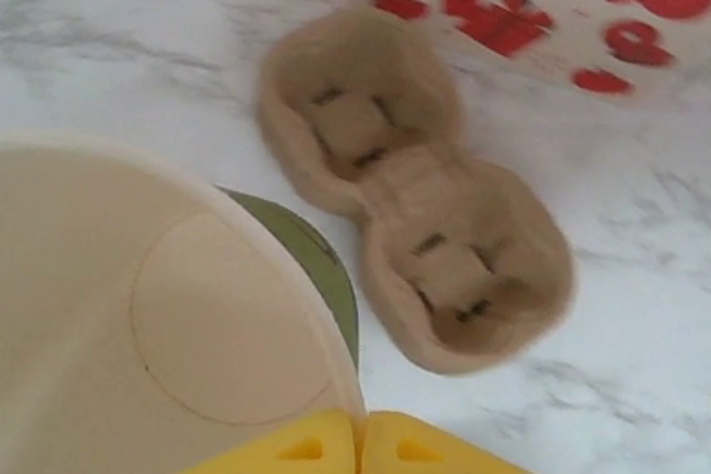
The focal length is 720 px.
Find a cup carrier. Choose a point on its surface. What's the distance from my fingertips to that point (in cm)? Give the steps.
Where the fingertips would meet: pixel (361, 452), depth ≈ 9.5 cm
Cup carrier: pixel (412, 214), depth ≈ 39.6 cm
Forward = object depth − fingertip depth = 39.6 − 9.5 = 30.1 cm
Right of the fingertips ≈ 3.1 cm
Down from the fingertips ≈ -3.8 cm
Total distance = √(forward² + right² + down²) = √(30.1² + 3.1² + (-3.8)²) = 30.5 cm
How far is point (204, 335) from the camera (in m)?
0.18
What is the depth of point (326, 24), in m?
0.41
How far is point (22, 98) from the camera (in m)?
0.46
